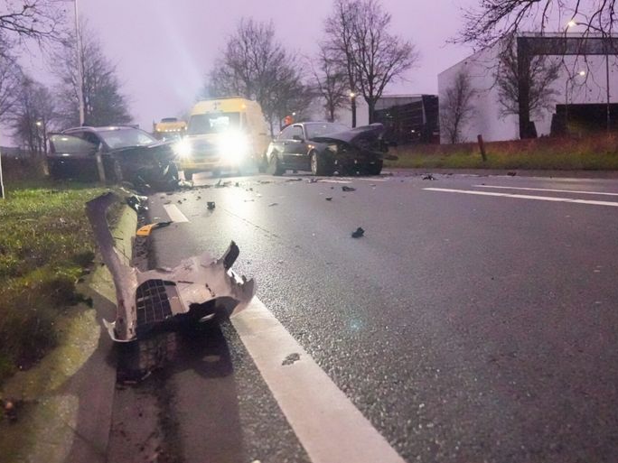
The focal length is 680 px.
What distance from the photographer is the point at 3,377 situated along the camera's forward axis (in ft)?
8.96

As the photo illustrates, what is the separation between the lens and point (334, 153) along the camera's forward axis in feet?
62.8

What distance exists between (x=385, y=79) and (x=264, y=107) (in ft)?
34.4

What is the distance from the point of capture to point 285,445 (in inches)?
94.1

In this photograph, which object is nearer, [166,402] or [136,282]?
[166,402]

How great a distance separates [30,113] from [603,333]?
47269mm

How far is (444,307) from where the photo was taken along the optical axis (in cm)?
418

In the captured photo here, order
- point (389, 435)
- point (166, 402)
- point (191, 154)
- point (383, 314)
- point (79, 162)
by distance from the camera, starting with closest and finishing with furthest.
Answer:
point (389, 435)
point (166, 402)
point (383, 314)
point (79, 162)
point (191, 154)

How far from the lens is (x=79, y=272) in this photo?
184 inches

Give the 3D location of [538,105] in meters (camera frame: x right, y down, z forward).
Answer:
(17.62, -9.73, 52.99)

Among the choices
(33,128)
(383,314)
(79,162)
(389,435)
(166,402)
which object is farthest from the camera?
(33,128)

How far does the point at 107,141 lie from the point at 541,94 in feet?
141

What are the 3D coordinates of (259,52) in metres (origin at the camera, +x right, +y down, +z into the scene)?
(-3.86, -14.02, 53.56)

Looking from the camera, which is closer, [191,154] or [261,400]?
[261,400]

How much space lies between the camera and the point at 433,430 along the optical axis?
96.8 inches

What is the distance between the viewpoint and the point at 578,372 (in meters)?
3.01

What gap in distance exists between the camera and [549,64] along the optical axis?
4832 centimetres

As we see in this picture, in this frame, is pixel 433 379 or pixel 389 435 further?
pixel 433 379

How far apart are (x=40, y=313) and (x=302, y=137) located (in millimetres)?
17443

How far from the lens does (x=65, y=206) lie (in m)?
9.57

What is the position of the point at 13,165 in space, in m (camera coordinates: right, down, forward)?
(-9.39, -2.09, 21.55)

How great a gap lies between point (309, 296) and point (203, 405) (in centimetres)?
191

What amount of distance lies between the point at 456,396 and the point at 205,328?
5.08 feet
